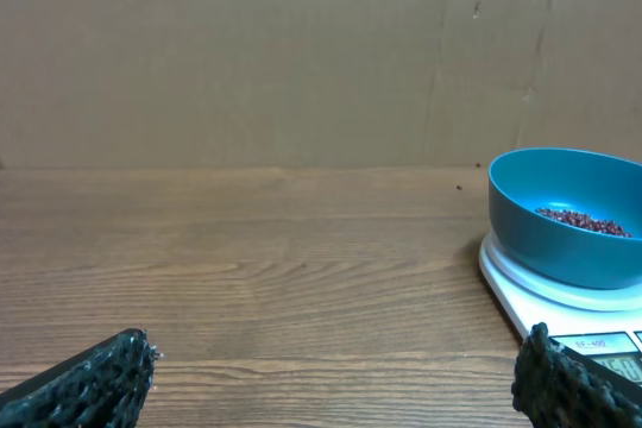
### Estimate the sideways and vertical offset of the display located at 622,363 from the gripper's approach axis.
20.2 centimeters right and 14.2 centimeters down

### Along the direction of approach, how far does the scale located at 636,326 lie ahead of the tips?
15.8 centimeters

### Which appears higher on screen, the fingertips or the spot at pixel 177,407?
the fingertips

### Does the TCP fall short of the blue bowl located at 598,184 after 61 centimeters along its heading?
no

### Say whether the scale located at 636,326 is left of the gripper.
no

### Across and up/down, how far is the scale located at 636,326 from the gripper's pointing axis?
23.1 centimeters right and 13.6 centimeters down

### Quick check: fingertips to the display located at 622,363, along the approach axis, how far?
12.8 centimeters

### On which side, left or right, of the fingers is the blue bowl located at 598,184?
right

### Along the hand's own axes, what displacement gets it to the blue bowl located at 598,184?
26.3 centimeters right, 7.1 centimeters down and 29.3 centimeters forward

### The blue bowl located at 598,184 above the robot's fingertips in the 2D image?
yes

